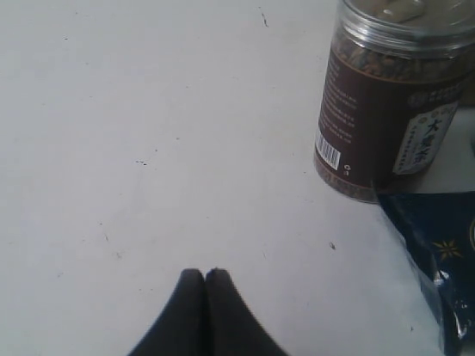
- Align with the spaghetti pack located at x=441, y=274: left or right?
- right
- How far apart are the jaw tips and the dark jar located at x=389, y=103?
- 15.5 cm
- How much more must the gripper move forward for its fingers to be level with the spaghetti pack located at x=441, y=274?
- 8.1 cm
